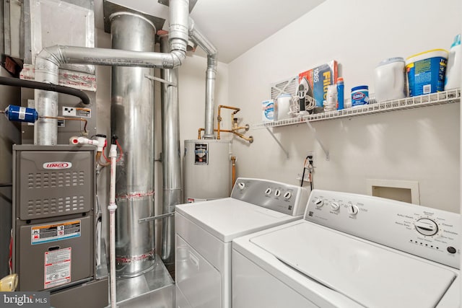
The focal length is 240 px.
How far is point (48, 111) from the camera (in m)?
1.39
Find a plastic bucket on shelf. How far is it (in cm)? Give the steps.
Pixel: (426, 71)
Edge pixels: (412, 95), (440, 49)
Size in the image = √((440 − 412)² + (95 − 49)²) = 54 px
Physical size ≈ 24.0 cm
Distance from the camera = focal length × physical size / size in the image = 240 × 24.0 / 54 = 106.7 cm
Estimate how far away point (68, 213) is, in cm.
133.0
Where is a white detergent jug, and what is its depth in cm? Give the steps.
Pixel: (454, 65)
Edge pixels: (451, 88), (458, 34)
Size in the image = √((458 − 451)² + (88 − 34)²) = 54 px
Physical size ≈ 23.0 cm
Distance from the camera = focal length × physical size / size in the image = 240 × 23.0 / 54 = 102.2 cm
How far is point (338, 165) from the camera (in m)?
1.57
